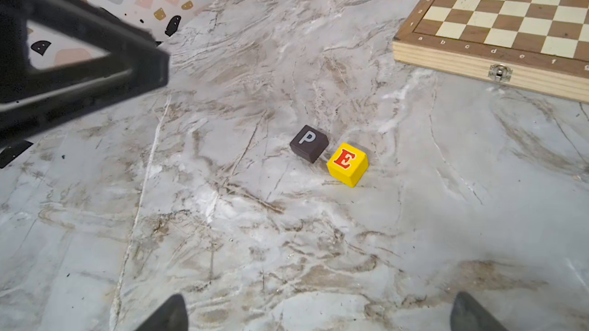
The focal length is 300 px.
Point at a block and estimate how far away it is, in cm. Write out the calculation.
Location: (348, 163)
Opposite edges: (338, 179), (357, 149)
Span in pixels = √((357 − 338)² + (179 − 149)²) = 36 px
Real span ≈ 3.3 cm
Distance from the camera = focal length × real span / span in pixels = 300 × 3.3 / 36 = 27.5 cm
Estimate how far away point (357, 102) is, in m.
0.356
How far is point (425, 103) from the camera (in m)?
0.330
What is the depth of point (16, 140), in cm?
10.4
